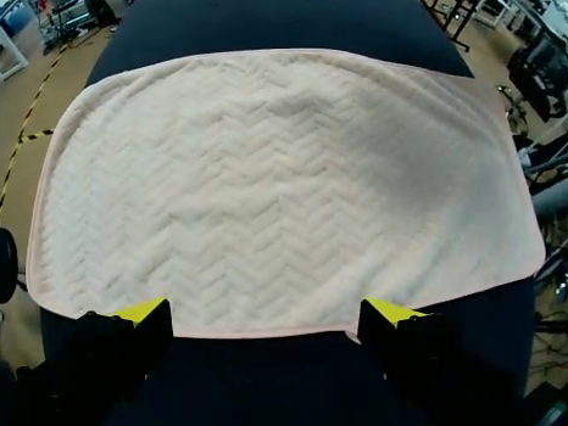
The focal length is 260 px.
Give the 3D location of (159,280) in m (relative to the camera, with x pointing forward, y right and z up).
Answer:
(0.213, -0.114, -0.064)

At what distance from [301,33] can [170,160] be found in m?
0.27

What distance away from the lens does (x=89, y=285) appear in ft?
0.65

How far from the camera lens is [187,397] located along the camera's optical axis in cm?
18.3

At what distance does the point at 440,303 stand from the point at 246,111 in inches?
11.77

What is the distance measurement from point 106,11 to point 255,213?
221.3 centimetres

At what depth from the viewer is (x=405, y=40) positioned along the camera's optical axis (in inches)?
13.66

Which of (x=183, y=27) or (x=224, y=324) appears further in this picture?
(x=183, y=27)

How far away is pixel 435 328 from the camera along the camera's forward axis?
0.231 ft

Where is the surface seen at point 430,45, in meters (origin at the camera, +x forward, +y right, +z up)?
(0.356, 0.289, 0.312)

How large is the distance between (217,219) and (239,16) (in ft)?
1.10

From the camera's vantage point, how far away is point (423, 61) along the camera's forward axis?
33.5cm

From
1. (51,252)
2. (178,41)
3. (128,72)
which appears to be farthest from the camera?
(178,41)

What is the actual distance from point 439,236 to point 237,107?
0.27 meters

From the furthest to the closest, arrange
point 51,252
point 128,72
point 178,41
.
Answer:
point 178,41 → point 128,72 → point 51,252

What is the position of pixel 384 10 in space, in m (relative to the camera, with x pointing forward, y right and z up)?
(0.374, 0.216, 0.405)

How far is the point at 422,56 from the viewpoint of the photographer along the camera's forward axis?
33.9cm

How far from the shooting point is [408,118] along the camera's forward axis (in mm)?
290

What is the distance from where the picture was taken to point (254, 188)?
9.66 inches

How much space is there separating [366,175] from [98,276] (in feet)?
0.96

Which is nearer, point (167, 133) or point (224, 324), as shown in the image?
point (224, 324)

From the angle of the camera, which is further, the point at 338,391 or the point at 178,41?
the point at 178,41

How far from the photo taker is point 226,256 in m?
0.23
